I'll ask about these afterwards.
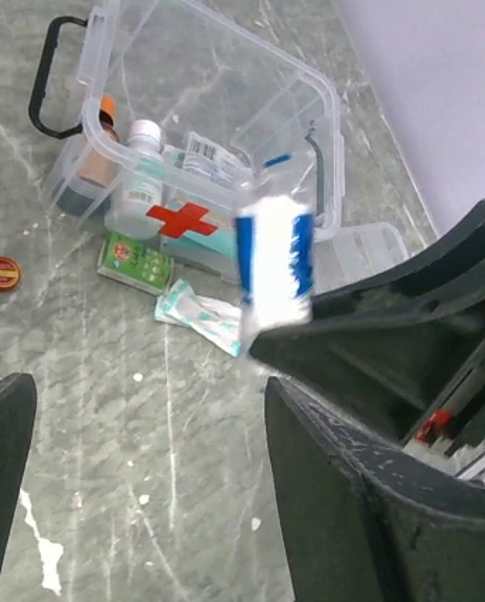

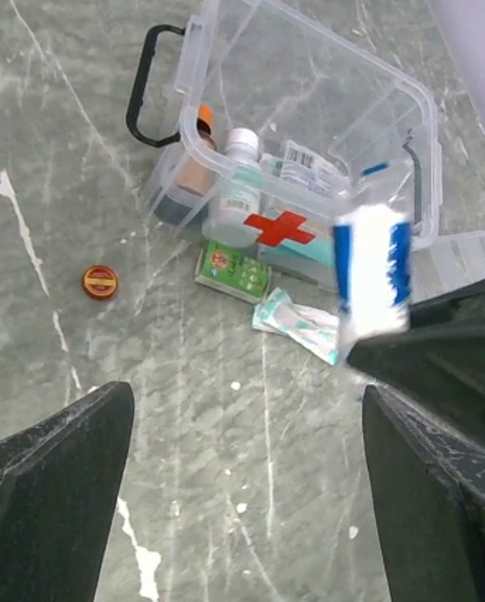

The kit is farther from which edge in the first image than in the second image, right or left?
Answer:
Right.
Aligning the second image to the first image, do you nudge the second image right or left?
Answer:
Left.
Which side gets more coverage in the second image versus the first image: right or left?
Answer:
Left.
